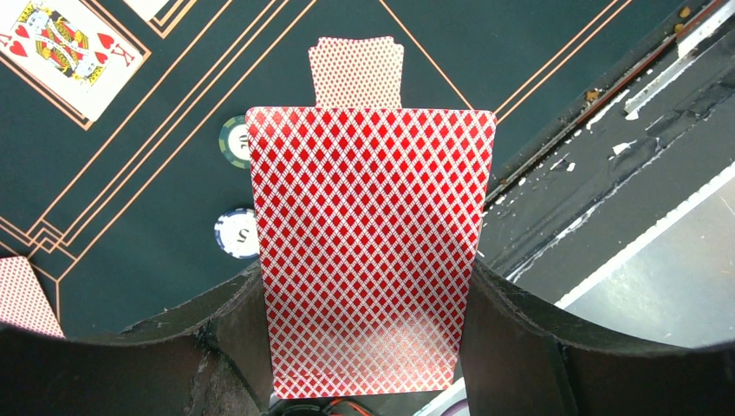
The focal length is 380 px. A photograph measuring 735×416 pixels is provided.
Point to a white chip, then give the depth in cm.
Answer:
(236, 232), 29.4 cm

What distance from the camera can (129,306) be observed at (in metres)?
0.320

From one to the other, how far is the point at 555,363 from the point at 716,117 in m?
0.362

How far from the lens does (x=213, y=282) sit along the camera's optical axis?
1.049 feet

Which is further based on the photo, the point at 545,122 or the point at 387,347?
the point at 545,122

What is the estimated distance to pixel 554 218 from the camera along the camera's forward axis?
0.327 metres

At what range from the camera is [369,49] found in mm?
274

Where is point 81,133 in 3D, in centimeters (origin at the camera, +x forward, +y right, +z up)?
(27.7, -21.9, 5.9)

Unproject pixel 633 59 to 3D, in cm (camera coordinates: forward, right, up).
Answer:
(29.1, 20.3, 12.0)

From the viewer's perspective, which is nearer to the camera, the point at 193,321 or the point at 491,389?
the point at 193,321

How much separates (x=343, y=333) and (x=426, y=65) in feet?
0.739

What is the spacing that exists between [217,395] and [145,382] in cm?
2.5

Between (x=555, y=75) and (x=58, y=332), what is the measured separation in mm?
467

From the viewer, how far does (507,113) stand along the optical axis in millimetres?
295

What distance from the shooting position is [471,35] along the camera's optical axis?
276mm

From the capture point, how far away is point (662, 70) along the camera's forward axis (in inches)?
11.64

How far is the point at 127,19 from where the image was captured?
0.257m

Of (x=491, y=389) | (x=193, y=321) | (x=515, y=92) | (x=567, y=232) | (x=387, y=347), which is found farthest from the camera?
(x=567, y=232)

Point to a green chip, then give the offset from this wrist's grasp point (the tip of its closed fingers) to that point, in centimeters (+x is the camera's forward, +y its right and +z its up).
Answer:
(234, 141), offset (13.0, -10.3, 7.0)

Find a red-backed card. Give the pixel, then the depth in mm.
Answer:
[355,71], 278 mm
